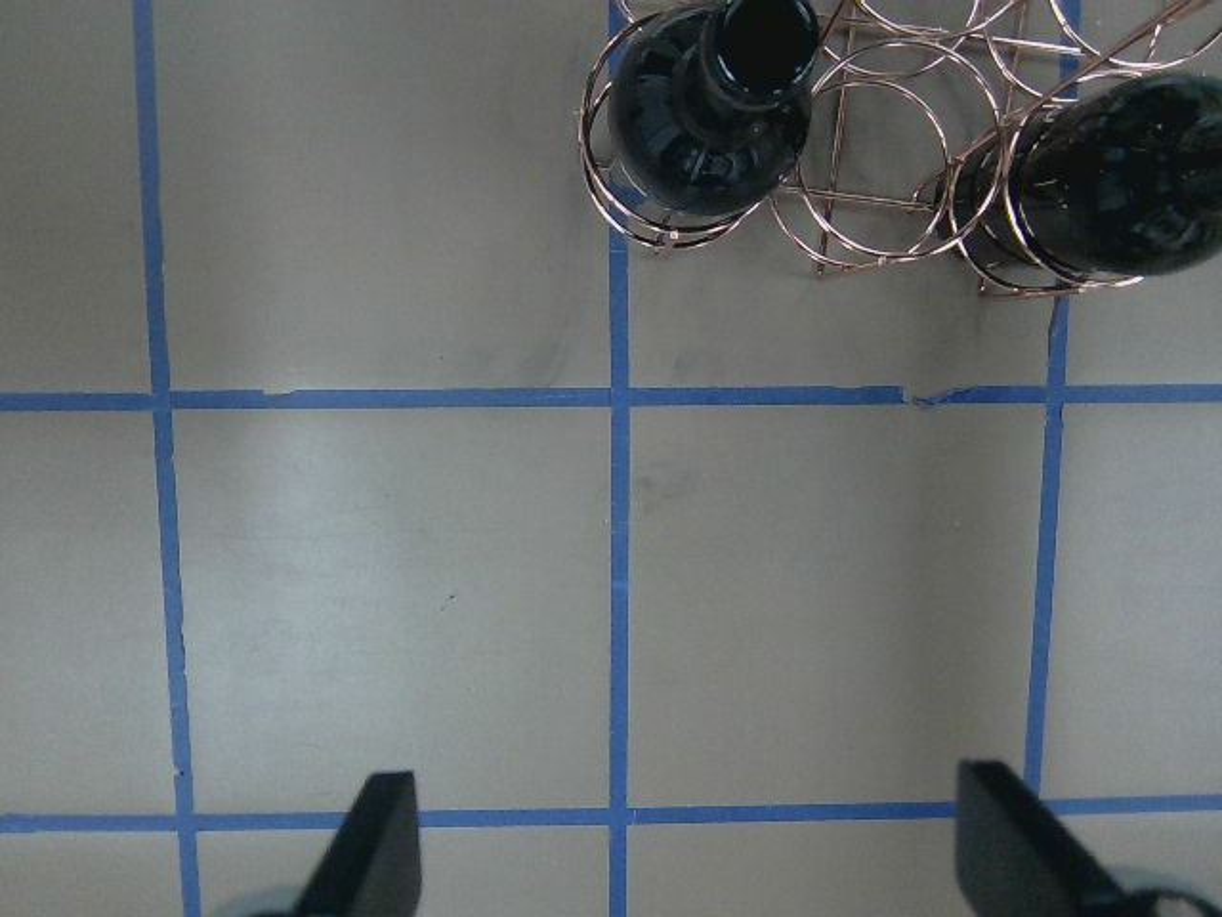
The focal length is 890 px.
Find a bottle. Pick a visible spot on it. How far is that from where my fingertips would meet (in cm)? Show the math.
Where the fingertips would meet: at (680, 778), depth ≈ 16.0 cm
Bottle: at (728, 153), depth ≈ 29.4 cm
Forward = object depth - fingertip depth = 29.4 - 16.0 = 13.4 cm
Right of the fingertips ≈ 2.6 cm
Down from the fingertips ≈ -15.9 cm
Total distance = √(forward² + right² + down²) = √(13.4² + 2.6² + (-15.9)²) = 21.0 cm
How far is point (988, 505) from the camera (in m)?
0.49
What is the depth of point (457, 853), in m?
0.51
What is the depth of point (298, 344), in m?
0.47
